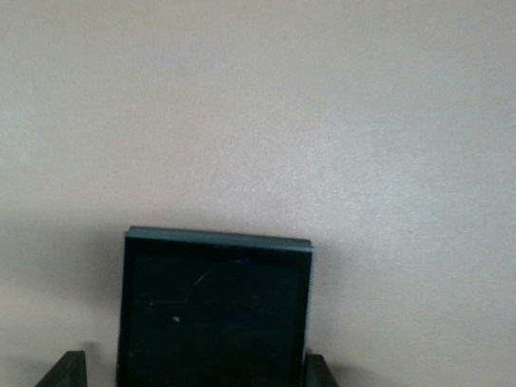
The squarish black phone at (213,333) lies at roughly 14 cm from the camera.
Per the wrist feed, pointing the jaws at the squarish black phone at (213,333) needs a move up.
